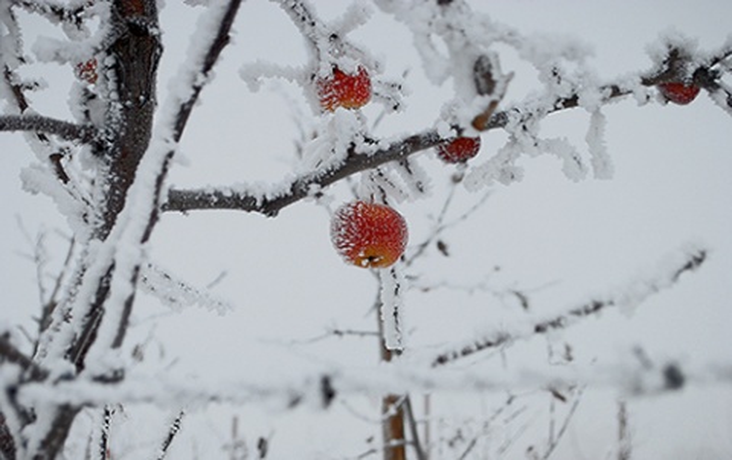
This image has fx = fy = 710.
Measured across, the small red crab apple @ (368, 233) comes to 4.5 cm.
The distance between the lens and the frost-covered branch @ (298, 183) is 40.4 cm.
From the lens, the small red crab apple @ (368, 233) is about 49.2 cm away.
